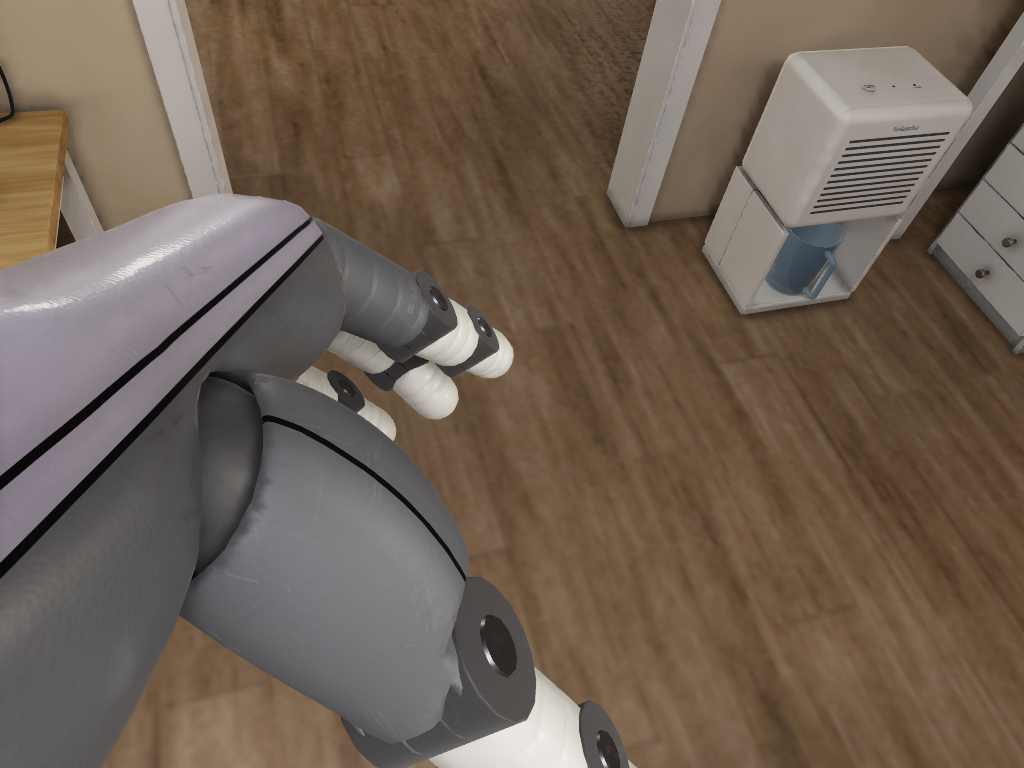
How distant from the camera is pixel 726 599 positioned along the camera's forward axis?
134.6cm

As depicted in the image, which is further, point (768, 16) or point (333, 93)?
point (333, 93)

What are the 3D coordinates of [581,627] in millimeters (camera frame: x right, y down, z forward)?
(124, 433, 1286)

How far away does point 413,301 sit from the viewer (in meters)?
0.153

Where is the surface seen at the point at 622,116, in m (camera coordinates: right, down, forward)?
(0.347, -0.840, 2.271)

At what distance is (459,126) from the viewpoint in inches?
84.59

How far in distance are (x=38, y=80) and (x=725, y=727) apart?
63.81 inches

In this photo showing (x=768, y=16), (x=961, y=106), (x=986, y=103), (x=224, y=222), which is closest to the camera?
(x=224, y=222)

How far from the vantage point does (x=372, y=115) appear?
213.6cm

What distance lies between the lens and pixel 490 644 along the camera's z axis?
98mm

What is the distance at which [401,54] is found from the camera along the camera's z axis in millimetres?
2352

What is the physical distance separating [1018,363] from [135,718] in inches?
80.60

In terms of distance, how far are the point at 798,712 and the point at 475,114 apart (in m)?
1.783

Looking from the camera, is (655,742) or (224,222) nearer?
(224,222)

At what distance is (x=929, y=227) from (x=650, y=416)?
116.6cm

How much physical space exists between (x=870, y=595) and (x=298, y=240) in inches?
59.89

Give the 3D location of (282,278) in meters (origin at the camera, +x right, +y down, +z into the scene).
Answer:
(-0.031, -0.014, 0.099)

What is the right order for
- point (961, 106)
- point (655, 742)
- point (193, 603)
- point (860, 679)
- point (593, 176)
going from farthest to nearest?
point (593, 176) → point (961, 106) → point (860, 679) → point (655, 742) → point (193, 603)

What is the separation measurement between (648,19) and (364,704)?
2.980m

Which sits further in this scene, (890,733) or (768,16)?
(768,16)

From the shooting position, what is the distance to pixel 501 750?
0.100 meters

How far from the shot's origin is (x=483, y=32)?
2491 millimetres

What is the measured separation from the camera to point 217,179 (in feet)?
4.908
